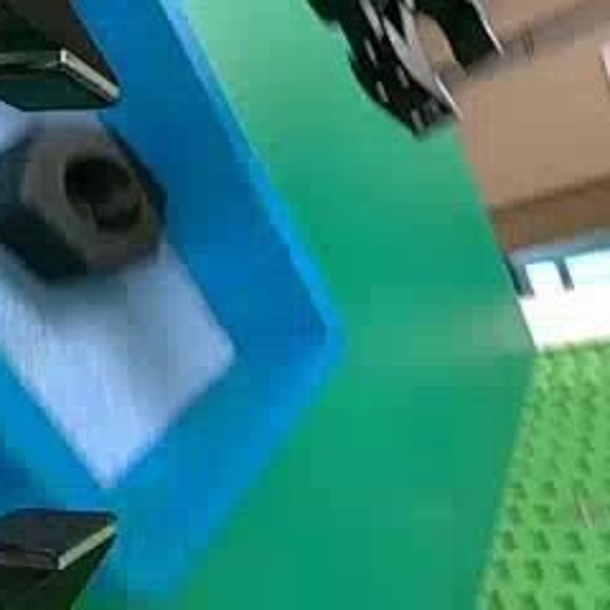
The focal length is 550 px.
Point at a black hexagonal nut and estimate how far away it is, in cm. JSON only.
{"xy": [69, 171], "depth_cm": 34.5}
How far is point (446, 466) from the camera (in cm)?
76.7
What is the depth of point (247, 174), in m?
0.38
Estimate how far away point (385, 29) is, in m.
0.26
